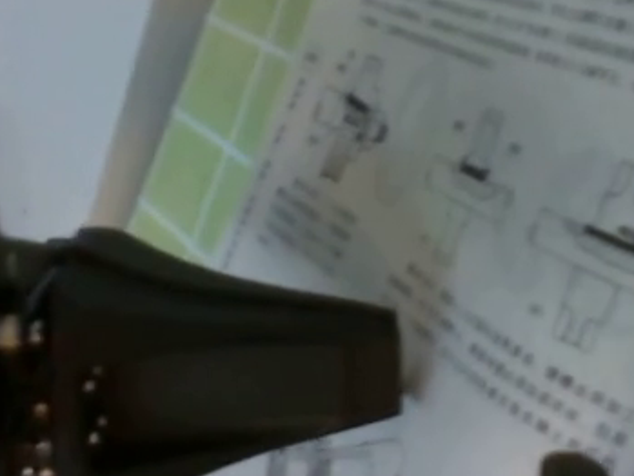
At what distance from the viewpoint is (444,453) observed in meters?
0.24

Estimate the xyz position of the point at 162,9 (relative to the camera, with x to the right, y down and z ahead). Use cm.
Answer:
(-7.0, -10.4, 50.8)

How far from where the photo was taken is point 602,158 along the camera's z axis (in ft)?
0.71

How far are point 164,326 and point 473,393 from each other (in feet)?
0.22

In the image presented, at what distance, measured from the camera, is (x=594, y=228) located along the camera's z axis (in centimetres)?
21.4

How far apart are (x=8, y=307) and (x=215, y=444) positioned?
2.21 inches

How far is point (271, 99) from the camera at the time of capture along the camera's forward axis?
1.265 ft

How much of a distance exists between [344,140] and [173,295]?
8.3 centimetres

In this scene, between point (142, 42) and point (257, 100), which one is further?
point (142, 42)

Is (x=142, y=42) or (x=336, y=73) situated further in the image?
(x=142, y=42)

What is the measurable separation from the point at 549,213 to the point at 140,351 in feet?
0.30

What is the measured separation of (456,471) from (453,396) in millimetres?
16

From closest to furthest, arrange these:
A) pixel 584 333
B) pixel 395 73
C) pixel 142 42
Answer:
pixel 584 333, pixel 395 73, pixel 142 42

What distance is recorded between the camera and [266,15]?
15.81 inches

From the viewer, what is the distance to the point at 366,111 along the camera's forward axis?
0.984 ft

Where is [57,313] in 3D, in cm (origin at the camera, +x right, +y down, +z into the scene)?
(-5.2, 1.5, 22.8)

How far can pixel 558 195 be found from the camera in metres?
0.22

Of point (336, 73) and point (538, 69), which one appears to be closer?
point (538, 69)

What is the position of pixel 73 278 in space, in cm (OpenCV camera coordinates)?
(-5.2, 0.9, 23.9)

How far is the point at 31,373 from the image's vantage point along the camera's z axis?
0.764ft

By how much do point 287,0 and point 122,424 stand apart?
0.20m

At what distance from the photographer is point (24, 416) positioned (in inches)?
9.06

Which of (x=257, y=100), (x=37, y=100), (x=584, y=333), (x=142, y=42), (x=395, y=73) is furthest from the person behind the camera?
(x=37, y=100)
